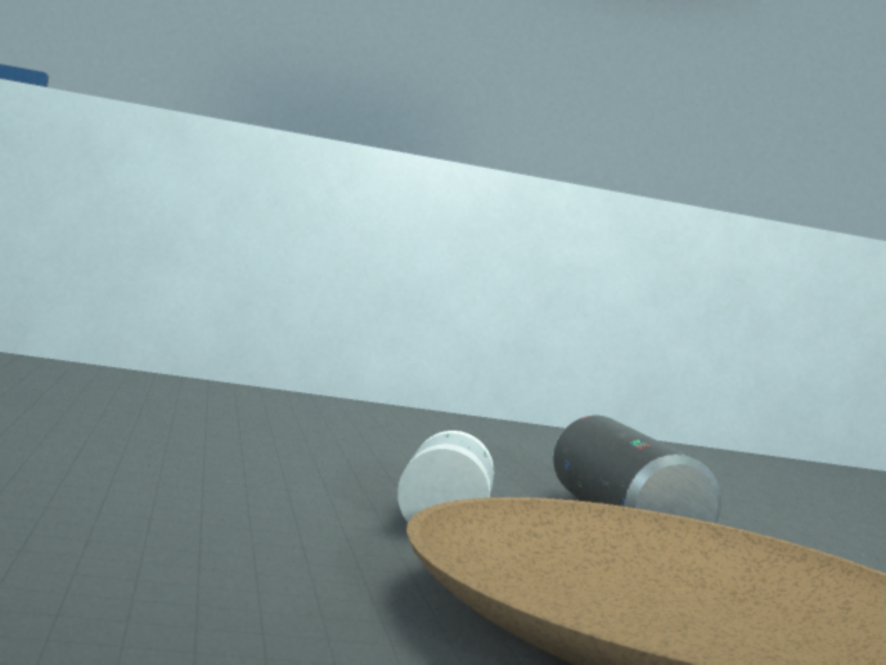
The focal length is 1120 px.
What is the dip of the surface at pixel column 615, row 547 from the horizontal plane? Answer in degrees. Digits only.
28
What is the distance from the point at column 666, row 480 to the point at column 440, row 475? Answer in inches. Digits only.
4.8
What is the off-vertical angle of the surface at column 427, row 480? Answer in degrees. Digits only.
0
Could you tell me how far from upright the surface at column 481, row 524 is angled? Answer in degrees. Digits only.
52
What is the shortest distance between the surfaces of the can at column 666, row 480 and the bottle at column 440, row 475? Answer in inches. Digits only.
2.4
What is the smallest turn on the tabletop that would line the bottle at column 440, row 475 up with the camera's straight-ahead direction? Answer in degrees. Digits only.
4
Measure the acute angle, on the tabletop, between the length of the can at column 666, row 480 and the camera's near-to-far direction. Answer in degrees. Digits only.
12
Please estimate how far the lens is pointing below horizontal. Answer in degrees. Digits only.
3
